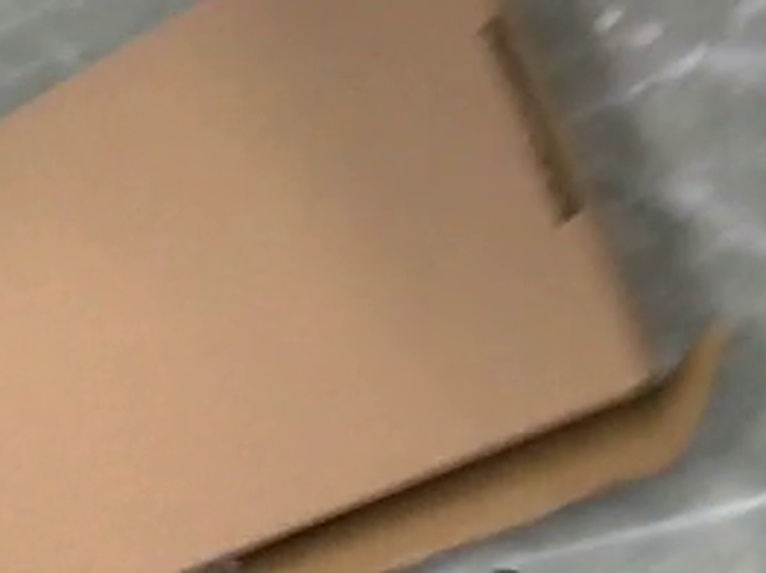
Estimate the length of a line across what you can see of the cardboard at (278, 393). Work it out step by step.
Actual size ≈ 14.9 cm
Opposite edges: (95, 66), (378, 571)
Size in the image = √((378 - 95)² + (571 - 66)²) = 579 px
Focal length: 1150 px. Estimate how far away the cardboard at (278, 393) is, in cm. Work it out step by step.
Distance = focal length · actual size / size in the image = 1150 · 14.9 / 579 = 29.6 cm
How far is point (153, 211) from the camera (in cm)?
29.2
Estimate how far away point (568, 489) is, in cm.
27.3
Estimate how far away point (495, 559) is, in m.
0.298
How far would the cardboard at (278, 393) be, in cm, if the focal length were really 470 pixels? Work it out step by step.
Distance = focal length · actual size / size in the image = 470 · 14.9 / 579 = 12.1 cm
